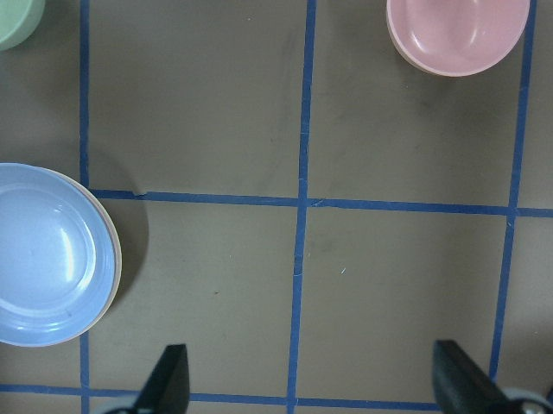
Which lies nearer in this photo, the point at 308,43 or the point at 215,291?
the point at 308,43

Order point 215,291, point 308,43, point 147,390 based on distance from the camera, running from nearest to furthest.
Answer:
point 147,390
point 308,43
point 215,291

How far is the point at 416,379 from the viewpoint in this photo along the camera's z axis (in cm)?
47.2

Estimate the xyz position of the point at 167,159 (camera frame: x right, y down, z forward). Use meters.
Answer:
(-0.124, -0.054, 0.449)

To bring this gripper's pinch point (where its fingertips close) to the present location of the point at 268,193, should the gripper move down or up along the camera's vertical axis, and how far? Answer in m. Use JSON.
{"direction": "up", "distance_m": 0.073}

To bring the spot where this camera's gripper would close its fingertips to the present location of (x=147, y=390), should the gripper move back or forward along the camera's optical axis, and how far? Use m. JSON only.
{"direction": "back", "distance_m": 0.046}

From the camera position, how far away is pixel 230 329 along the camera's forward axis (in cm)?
46.8

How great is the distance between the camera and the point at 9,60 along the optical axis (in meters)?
0.438

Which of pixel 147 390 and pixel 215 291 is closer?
pixel 147 390

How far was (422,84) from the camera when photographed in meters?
0.440

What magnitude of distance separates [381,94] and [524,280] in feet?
0.890

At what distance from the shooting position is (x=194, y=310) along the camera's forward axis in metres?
0.466

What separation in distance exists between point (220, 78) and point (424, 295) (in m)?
0.336

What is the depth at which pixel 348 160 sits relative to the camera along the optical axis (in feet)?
1.472

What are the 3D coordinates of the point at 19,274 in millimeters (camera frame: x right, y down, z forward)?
(-294, 77, 455)

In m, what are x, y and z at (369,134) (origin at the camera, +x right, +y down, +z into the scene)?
(0.101, -0.080, 0.446)

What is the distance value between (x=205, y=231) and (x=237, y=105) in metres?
0.146

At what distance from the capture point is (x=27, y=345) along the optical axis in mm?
441

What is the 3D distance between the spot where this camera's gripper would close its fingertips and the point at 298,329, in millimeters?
319

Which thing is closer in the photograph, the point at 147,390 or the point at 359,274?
the point at 147,390

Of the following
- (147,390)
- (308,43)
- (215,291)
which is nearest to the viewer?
(147,390)

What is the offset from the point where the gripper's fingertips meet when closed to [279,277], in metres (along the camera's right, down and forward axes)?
(-0.010, 0.023, 0.302)

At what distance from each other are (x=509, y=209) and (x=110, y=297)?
456mm

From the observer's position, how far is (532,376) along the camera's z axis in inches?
18.66

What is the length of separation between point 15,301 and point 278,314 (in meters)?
0.301

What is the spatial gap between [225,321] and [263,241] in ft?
0.345

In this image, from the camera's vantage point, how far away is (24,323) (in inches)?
17.82
